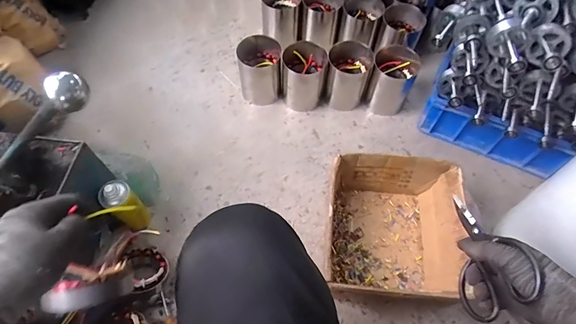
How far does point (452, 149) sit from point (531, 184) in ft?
0.685

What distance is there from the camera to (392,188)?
91.5cm

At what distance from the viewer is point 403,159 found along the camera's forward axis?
84.7 cm

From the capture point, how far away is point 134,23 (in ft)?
4.133

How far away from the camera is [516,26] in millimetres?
689

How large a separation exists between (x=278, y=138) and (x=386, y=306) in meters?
0.502

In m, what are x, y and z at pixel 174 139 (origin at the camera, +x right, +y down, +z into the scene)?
(-0.310, -0.062, 1.005)

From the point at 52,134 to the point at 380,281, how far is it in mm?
934

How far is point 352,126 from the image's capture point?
3.493ft

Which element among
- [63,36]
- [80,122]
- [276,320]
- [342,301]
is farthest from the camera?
[63,36]

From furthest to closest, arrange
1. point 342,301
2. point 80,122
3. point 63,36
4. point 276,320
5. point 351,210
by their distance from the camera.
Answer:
point 63,36 → point 80,122 → point 351,210 → point 342,301 → point 276,320

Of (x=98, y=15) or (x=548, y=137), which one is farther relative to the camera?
(x=98, y=15)

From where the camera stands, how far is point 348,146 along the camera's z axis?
1.020 metres

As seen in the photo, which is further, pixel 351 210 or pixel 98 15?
pixel 98 15

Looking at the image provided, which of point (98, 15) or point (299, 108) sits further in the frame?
point (98, 15)

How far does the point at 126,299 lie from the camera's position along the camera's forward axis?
761mm

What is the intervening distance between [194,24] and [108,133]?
516 millimetres

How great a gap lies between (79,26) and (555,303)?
1436mm

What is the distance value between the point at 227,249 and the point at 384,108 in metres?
0.804

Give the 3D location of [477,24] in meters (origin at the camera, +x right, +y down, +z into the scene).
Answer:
(0.414, -0.300, 0.803)

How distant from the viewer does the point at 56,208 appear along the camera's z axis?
384mm

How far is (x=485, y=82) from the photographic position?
0.854 m

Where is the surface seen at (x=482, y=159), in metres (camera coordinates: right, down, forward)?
(0.519, -0.006, 0.984)
